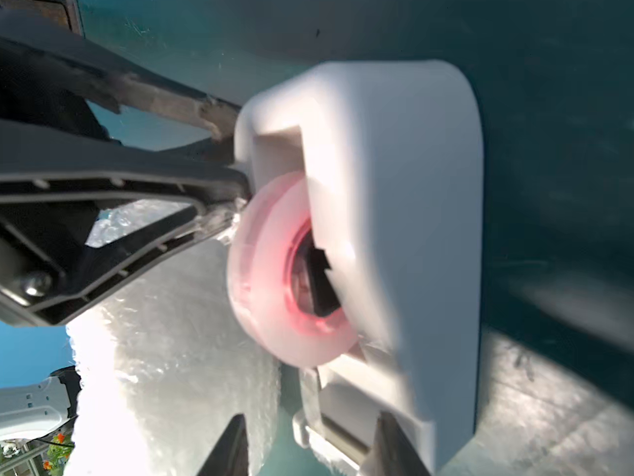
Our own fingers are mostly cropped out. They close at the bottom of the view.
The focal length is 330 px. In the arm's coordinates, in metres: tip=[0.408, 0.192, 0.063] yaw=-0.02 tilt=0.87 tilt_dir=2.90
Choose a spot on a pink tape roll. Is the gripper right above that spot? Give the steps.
Pink tape roll: at (304, 339)
Where the gripper would land: (355, 408)
Offset right in the picture ≈ -0.001 m
Offset up in the picture ≈ 0.032 m
Picture right, in the arm's axes = (cos(yaw), sin(yaw)) = (cos(-0.02), sin(-0.02)) = (1.000, -0.020)
Picture up, in the arm's axes = (-sin(yaw), cos(yaw)) = (0.020, 1.000)
Move = offset right × picture right + offset up × picture up = -0.001 × (1.000, -0.020) + 0.032 × (0.020, 1.000) = (0.000, 0.032) m
Goal = tip + move = (0.408, 0.192) + (0.000, 0.032) = (0.408, 0.224) m
Distance to move = √(0.000² + 0.032²) = 0.032 m
Lined up (within 0.02 m)? 0.032 ≥ 0.02, so no
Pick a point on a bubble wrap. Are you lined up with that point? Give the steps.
Bubble wrap: at (173, 368)
Where the gripper would land: (355, 408)
Offset right in the picture ≈ -0.075 m
Offset up in the picture ≈ -0.009 m (measured parallel to the ground, though from here the point appears above the landing spot)
Picture right, in the arm's axes = (cos(yaw), sin(yaw)) = (cos(-0.02), sin(-0.02)) = (1.000, -0.020)
Picture up, in the arm's axes = (-sin(yaw), cos(yaw)) = (0.020, 1.000)
Move = offset right × picture right + offset up × picture up = -0.075 × (1.000, -0.020) + (-0.009) × (0.020, 1.000) = (-0.075, -0.007) m
Goal = tip + move = (0.408, 0.192) + (-0.075, -0.007) = (0.333, 0.185) m
Distance to move = √((-0.075)² + (-0.007)²) = 0.075 m
Lined up (within 0.02 m)? 0.075 ≥ 0.02, so no
